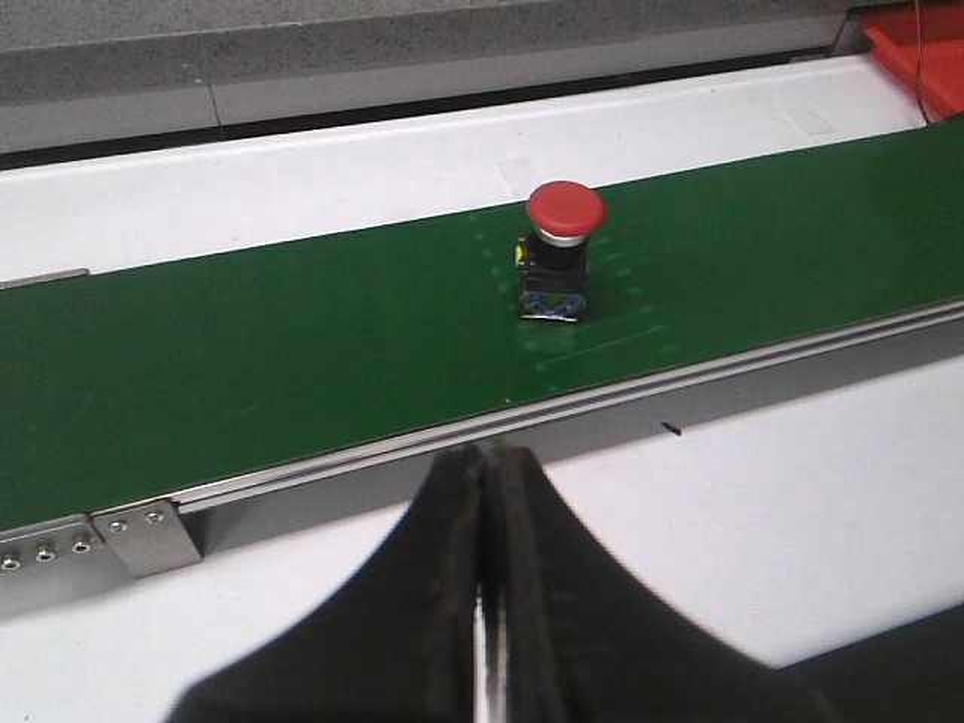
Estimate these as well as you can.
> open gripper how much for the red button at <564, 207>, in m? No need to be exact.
Approx. 0.04 m
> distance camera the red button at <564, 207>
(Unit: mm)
Approx. 364 mm
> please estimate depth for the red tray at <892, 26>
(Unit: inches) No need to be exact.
Approx. 28 in
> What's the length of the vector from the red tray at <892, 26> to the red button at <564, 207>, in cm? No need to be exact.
Approx. 55 cm
